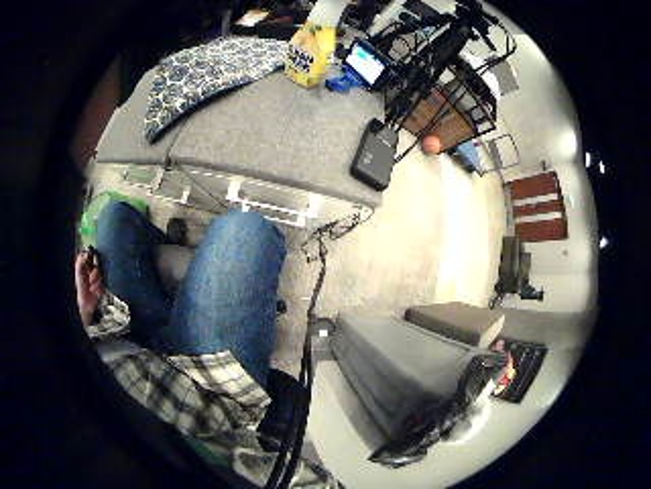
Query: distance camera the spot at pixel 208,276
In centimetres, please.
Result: 16.1 cm
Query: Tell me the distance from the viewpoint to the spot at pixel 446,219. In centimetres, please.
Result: 114.1 cm
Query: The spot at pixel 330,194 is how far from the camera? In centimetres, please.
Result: 24.1 cm
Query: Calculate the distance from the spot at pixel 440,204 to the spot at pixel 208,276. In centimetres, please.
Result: 150.5 cm
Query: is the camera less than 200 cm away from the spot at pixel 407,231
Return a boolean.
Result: true
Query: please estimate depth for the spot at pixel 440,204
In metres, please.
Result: 1.131 m
